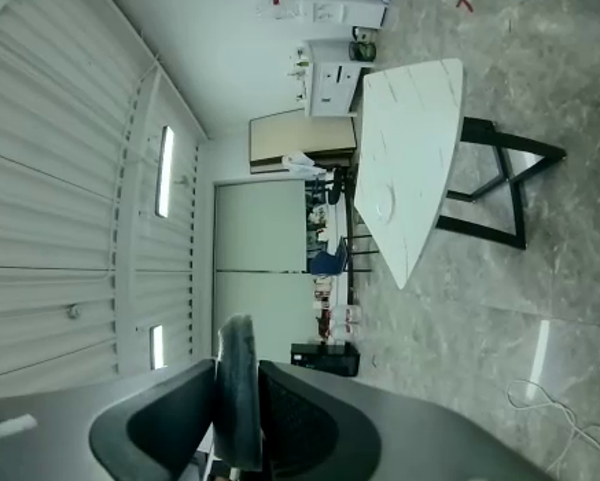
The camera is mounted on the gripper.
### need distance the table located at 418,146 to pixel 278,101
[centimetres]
It comes to 359 cm.

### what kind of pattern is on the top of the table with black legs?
thin marble-like veins

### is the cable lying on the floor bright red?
no, the cable on the floor is white.

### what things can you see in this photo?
there's a white-topped table with black legs, a white cabinet, a blue chair, ceiling lights, a white cable on the floor and part of a gripper.

